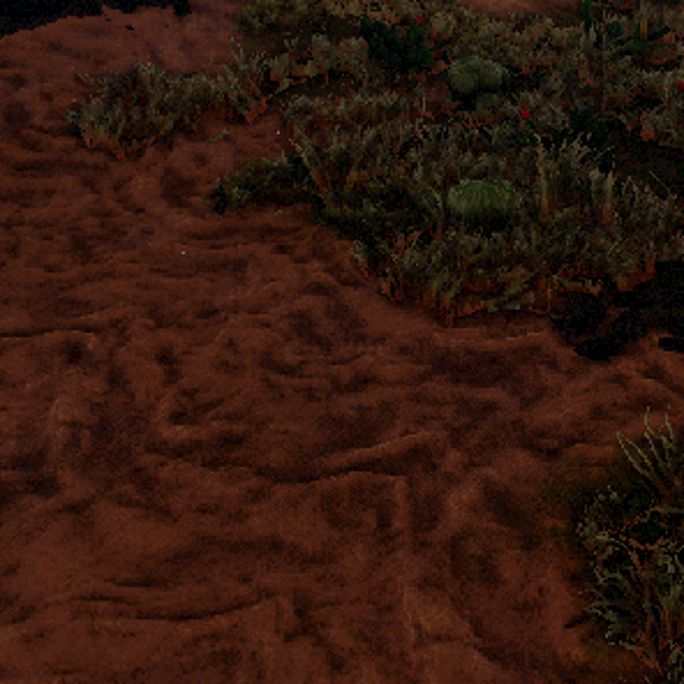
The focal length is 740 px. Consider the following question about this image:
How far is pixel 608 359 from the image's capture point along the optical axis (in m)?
2.44

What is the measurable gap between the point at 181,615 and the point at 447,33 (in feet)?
17.0

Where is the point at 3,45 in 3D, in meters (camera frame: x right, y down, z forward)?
(-2.28, -2.02, 5.60)

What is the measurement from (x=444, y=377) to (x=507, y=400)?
0.25 meters

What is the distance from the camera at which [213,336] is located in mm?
2798

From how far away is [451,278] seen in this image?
9.27ft

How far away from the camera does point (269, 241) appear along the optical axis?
11.4 feet

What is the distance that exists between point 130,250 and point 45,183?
983mm

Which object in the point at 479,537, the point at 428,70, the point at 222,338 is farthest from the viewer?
the point at 428,70

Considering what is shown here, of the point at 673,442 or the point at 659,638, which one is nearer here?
the point at 659,638

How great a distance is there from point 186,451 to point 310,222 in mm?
1550

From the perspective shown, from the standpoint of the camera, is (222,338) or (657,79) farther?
(657,79)

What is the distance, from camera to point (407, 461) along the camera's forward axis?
7.03 ft

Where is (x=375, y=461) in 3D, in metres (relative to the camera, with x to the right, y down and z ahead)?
(0.11, 0.36, 2.15)

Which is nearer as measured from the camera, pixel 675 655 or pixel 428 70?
pixel 675 655

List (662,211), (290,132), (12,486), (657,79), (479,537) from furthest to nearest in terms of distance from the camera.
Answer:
(657,79)
(290,132)
(662,211)
(12,486)
(479,537)

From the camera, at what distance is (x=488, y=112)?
14.4ft

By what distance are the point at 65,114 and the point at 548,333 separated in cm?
363

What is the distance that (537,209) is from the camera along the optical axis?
3.18m

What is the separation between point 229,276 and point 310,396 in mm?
966

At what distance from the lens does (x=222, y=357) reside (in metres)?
2.68

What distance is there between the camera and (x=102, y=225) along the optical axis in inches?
148

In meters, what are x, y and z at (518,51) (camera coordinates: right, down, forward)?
(1.34, -2.13, 5.53)
